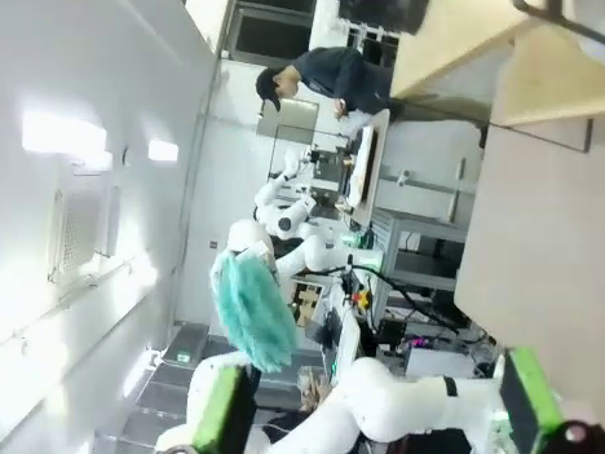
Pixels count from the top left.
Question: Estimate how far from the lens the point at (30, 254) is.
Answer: Approx. 2.13m.

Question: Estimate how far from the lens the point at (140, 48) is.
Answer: Approx. 3.16m.

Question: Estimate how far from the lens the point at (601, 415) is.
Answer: Approx. 0.49m.

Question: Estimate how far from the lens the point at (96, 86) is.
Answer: Approx. 2.65m.

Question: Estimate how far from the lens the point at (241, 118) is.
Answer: Approx. 4.98m.

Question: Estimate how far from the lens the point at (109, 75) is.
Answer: Approx. 2.80m.

